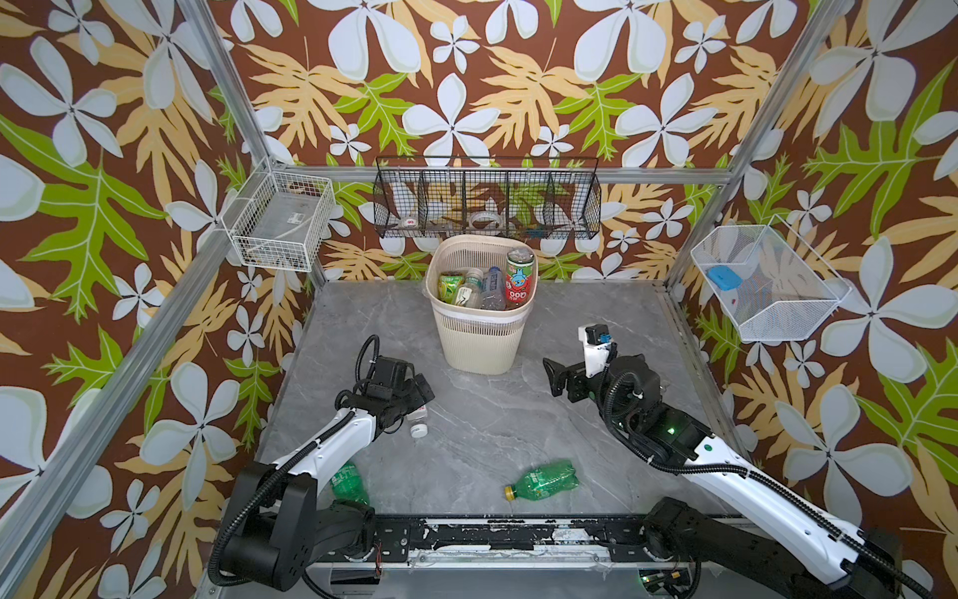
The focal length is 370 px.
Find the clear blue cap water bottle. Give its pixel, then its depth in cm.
(492, 295), 84.7 cm
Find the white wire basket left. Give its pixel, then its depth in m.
(279, 219), 0.870 m
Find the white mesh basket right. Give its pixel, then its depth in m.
(769, 285), 0.834 m
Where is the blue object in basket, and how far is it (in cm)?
(723, 276), 87.4 cm
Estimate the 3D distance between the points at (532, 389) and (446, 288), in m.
0.358
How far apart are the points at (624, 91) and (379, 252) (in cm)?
78.8
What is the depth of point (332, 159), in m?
0.930
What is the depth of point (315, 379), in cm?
100.7
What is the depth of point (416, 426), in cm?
88.0
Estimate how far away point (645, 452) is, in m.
0.544
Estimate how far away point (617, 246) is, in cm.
115.4
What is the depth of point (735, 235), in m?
0.953
